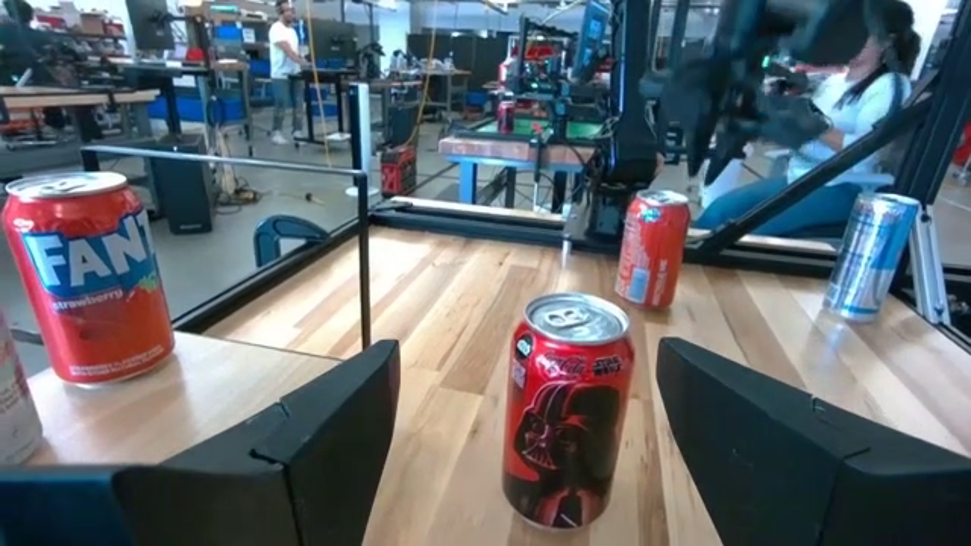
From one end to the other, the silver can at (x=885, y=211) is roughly 13.8 centimeters.
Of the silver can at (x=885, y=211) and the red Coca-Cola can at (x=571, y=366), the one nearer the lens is the red Coca-Cola can.
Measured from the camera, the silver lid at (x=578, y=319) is 25.3 centimeters away.
